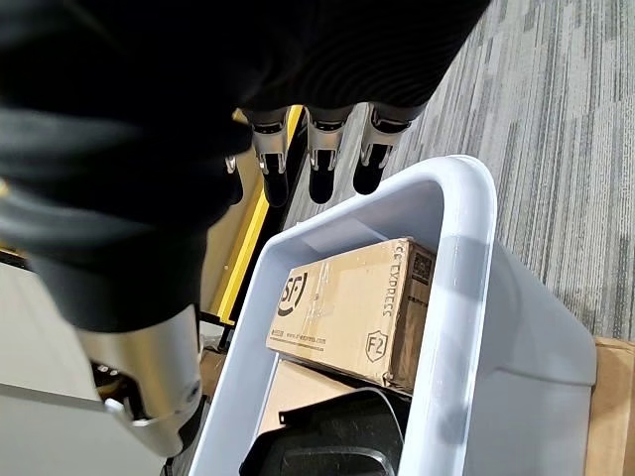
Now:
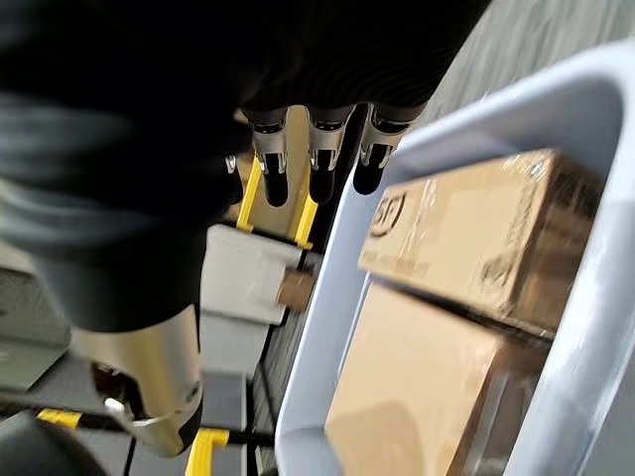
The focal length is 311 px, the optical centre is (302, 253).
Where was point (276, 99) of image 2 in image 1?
on the gripper
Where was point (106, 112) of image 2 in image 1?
on the gripper
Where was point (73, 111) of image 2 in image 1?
on the gripper
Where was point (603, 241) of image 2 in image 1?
[439, 304]
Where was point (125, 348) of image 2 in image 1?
on the gripper
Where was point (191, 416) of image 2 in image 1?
on the gripper
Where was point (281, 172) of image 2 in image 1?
on the gripper
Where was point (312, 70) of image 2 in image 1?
on the gripper
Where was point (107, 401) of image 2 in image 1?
on the gripper
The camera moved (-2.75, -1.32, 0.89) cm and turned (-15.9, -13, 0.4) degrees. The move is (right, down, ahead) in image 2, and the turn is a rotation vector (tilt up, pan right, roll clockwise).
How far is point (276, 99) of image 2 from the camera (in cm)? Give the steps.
In image 1: it moves with the camera, so can't triangulate
Estimated depth ≈ 8.6 cm
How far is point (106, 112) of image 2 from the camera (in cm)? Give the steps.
In image 1: it moves with the camera, so can't triangulate
Estimated depth ≈ 4.5 cm
